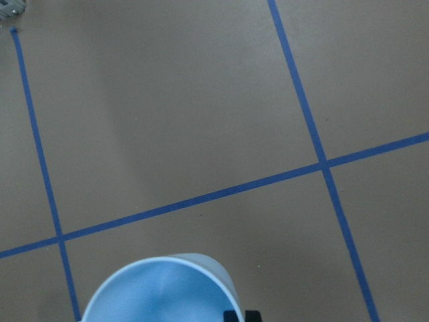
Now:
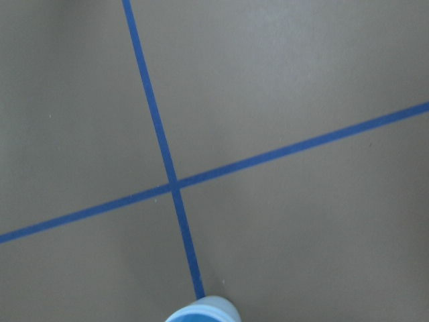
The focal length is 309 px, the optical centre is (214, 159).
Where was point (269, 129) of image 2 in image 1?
[129, 197]
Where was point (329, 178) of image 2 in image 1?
[169, 239]
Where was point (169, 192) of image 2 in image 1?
[57, 243]
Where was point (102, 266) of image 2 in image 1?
[12, 295]
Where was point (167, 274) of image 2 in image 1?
[55, 303]
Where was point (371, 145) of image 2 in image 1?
[201, 214]
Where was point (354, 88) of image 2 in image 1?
[193, 167]
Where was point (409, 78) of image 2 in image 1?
[235, 161]
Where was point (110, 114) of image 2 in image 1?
[15, 178]
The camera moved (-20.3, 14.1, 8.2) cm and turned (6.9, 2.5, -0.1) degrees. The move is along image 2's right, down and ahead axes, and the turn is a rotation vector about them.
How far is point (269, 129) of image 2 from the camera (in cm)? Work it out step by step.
Same point in image 1: (129, 197)
Lens distortion: small
Without the rotation = (129, 197) rotated by (-6.9, -2.5, 0.1) degrees = (112, 236)
Parallax in x = 112 − 269 = -157 px
Pixels from centre = 112 − 214 = -102 px
Depth = (focal length × move right − pixels from centre × move ahead) / parallax = (309 × (-20.3) − (-102) × 8.2) / (-157) = (-6272.7 − (-836.4)) / (-157) = -5436.3 / (-157) = 34.6 cm
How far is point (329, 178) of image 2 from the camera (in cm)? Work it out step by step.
Same point in image 1: (169, 239)
Lens distortion: small
Without the rotation = (169, 239) rotated by (-6.9, -2.5, 0.1) degrees = (153, 281)
Parallax in x = 153 − 329 = -176 px
Pixels from centre = 153 − 214 = -61 px
Depth = (focal length × move right − pixels from centre × move ahead) / parallax = (309 × (-20.3) − (-61) × 8.2) / (-176) = (-6272.7 − (-500.2)) / (-176) = -5772.5 / (-176) = 32.8 cm
